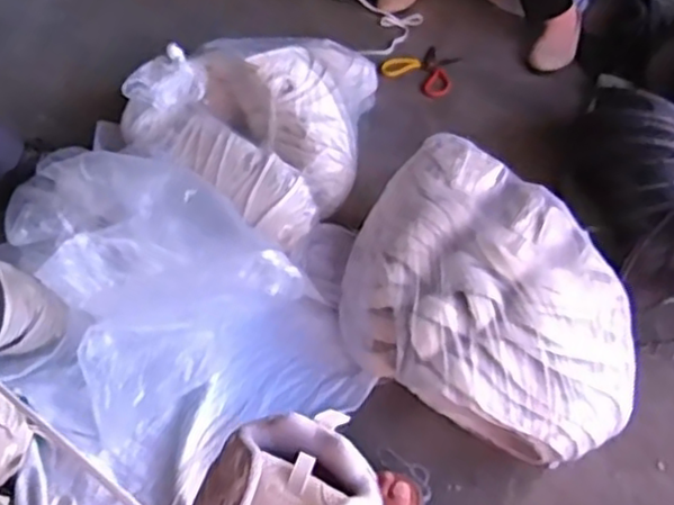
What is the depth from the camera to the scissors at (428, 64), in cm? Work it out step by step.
Edge pixels: (383, 60), (449, 90)
Actual span across the view ~ 16.6 cm
Apparent span = sqrt((449 - 383)**2 + (90 - 60)**2) = 72 px
Focal length ~ 750 px
Depth = focal length * actual span / apparent span = 750 * 16.6 / 72 = 172.9 cm
